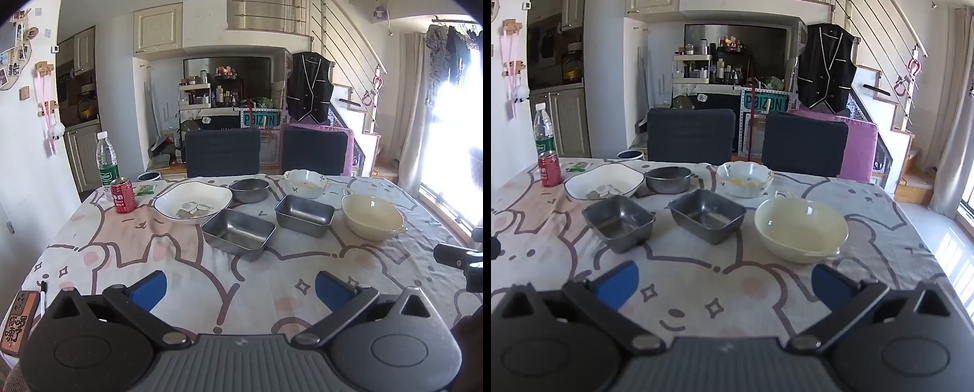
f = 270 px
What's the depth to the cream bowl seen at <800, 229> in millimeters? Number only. 543
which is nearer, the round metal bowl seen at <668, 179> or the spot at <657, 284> spot at <657, 284>
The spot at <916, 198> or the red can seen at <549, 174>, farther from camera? spot at <916, 198>
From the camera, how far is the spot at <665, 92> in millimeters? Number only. 2622
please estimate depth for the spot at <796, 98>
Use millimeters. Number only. 2056
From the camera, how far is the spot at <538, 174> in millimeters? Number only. 716
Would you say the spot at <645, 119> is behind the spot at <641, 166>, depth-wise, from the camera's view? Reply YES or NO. YES
